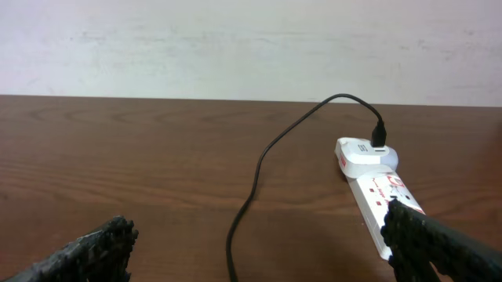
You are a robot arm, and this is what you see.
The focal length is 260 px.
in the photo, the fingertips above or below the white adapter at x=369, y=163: Below
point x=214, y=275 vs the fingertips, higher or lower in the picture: Lower
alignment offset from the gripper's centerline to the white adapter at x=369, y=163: Right 15.2 cm, down 9.0 cm
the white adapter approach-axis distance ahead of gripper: 21.1 cm
